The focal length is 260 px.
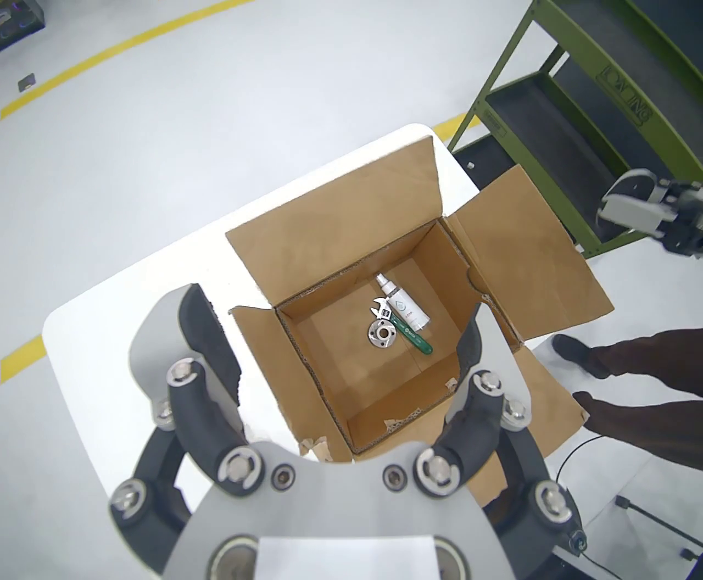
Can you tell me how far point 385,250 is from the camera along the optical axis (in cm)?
43.2

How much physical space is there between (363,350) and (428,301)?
172mm

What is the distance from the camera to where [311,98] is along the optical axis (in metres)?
1.429

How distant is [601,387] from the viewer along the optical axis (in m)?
1.197

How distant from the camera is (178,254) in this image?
552 mm

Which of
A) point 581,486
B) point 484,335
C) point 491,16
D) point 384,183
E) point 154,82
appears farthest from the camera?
point 491,16

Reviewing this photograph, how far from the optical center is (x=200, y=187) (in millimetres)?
1272

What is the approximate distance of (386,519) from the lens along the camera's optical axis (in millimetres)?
51

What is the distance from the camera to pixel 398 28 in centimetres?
159.2

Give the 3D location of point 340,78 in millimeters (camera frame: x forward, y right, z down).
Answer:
(1471, -10, -1247)

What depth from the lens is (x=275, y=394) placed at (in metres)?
0.259

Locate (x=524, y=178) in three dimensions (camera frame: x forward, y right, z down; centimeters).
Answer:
(33.7, 24.2, -15.3)

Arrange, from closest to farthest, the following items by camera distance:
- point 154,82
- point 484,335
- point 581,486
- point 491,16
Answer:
1. point 484,335
2. point 581,486
3. point 154,82
4. point 491,16

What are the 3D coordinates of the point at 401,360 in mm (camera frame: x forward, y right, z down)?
(536, 121, 137)

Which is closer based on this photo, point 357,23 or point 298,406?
point 298,406

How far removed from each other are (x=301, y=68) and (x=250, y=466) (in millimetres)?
1966

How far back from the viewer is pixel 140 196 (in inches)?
48.88

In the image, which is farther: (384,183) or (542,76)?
(542,76)

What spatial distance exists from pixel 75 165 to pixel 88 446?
1529mm

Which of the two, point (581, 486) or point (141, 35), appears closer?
point (581, 486)

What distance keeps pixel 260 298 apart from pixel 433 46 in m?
2.044

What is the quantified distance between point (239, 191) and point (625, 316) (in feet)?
6.832

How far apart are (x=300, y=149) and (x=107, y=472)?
1.432m
